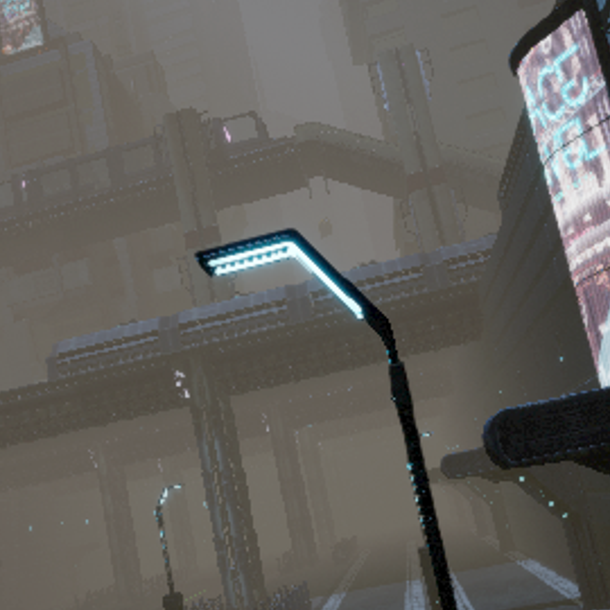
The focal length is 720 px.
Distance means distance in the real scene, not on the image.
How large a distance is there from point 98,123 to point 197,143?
22.2 meters

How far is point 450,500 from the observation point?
7697cm

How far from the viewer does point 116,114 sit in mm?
68090

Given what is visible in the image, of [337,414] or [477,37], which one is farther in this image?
[477,37]

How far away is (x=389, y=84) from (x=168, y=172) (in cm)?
1516

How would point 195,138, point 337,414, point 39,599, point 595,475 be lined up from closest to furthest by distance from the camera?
point 595,475, point 195,138, point 337,414, point 39,599

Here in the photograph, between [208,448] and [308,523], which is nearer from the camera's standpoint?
[208,448]

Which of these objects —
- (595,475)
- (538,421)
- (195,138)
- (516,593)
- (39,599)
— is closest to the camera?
(538,421)

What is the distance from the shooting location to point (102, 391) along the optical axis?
108 feet

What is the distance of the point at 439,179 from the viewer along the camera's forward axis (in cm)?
4423

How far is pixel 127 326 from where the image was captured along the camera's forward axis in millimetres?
33409

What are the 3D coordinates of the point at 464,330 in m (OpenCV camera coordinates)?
(6.82, 1.34, 31.64)

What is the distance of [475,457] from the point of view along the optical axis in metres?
20.3

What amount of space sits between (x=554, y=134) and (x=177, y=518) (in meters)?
57.4

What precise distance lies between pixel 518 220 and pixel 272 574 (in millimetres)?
40801

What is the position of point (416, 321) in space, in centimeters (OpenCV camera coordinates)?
(485, 96, 3215)

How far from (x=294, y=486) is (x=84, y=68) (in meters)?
41.7

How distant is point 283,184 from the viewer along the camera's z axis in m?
51.5

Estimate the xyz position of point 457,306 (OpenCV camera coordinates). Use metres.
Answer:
(6.48, 0.27, 31.55)

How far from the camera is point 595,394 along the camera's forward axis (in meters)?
8.68

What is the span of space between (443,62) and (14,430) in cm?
4586

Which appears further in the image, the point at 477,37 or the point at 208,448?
the point at 477,37

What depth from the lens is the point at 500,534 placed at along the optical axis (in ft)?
119
